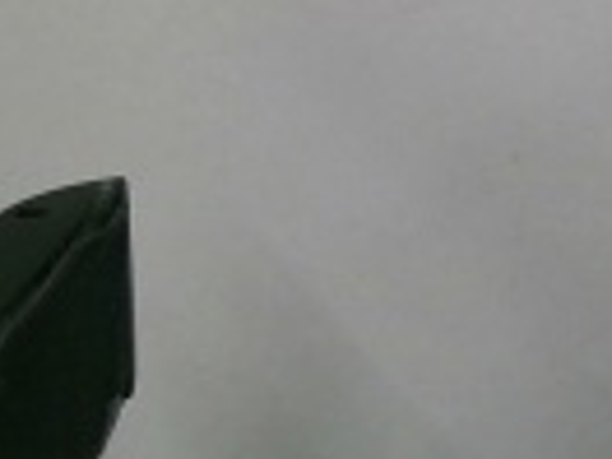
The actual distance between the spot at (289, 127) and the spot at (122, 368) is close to 79 mm.
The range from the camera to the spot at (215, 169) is 161 mm.
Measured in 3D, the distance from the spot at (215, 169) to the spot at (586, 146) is 58 mm.
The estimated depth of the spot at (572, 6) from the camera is 169 mm.
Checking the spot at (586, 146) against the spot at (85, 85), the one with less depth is the spot at (586, 146).
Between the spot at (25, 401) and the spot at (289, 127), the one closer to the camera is the spot at (25, 401).
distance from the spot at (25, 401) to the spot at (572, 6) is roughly 127 mm
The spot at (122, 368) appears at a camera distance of 92 mm.
